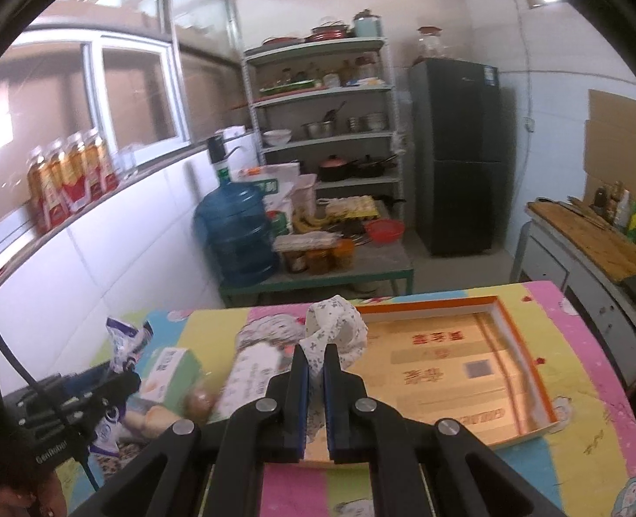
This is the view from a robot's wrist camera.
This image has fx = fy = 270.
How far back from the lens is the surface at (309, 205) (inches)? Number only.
57.8
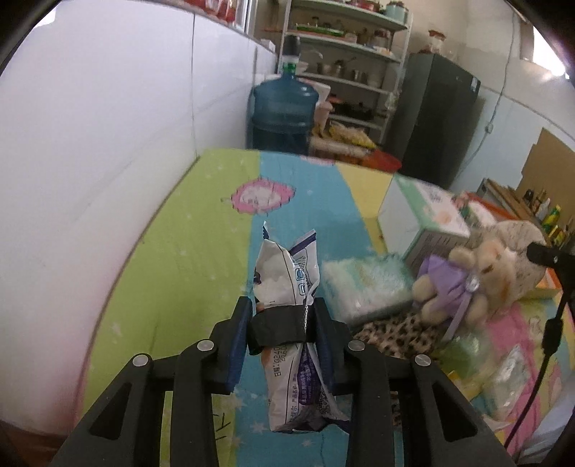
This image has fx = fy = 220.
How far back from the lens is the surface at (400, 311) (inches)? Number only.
6.2
